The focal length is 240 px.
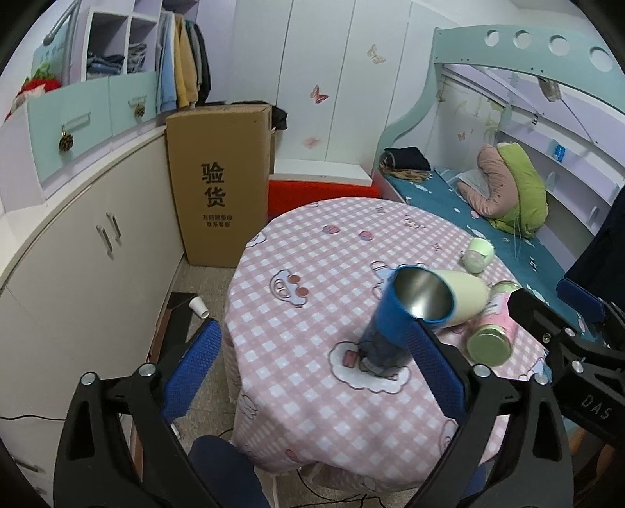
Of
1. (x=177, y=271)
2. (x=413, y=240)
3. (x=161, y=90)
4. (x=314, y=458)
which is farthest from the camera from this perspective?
(x=177, y=271)

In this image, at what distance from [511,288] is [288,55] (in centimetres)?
168.2

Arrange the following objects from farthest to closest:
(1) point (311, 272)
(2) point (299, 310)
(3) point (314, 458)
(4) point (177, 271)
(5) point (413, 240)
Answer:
(4) point (177, 271) → (5) point (413, 240) → (1) point (311, 272) → (2) point (299, 310) → (3) point (314, 458)

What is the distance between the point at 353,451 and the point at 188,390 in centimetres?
19.0

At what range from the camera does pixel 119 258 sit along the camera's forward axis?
0.61 meters

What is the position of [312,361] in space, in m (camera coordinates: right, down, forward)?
(0.000, 0.118, 0.249)

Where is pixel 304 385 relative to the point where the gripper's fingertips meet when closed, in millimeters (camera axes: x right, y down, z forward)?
(-8, 101, 95)

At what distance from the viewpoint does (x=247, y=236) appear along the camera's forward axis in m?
1.20

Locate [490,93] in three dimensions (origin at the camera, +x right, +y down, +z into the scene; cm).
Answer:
(151.5, -137.1, 127.4)

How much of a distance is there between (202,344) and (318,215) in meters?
0.42

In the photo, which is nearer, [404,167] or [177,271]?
[177,271]

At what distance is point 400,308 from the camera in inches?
6.91

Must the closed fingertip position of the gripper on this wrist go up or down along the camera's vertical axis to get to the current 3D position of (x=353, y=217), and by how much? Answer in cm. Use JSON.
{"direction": "up", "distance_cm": 11.1}

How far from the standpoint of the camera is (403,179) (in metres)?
1.53

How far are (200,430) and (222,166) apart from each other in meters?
1.08

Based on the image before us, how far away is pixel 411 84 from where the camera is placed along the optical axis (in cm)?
133.5

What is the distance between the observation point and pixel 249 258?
0.36 metres

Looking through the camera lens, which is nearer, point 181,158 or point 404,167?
point 181,158

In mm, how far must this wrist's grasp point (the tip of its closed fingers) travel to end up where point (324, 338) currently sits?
158

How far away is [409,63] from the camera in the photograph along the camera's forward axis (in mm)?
1221

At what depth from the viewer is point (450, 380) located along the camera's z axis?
2.59 inches

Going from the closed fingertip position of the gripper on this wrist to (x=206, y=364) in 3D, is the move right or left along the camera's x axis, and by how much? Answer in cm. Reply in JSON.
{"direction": "left", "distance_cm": 4.5}

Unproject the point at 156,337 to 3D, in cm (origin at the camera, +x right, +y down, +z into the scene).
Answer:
(-70.2, 37.3, 87.0)

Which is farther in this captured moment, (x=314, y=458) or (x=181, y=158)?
(x=181, y=158)

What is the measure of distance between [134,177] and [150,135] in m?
0.24

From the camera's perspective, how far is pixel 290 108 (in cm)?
143.0

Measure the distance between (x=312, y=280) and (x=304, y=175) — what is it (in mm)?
1234
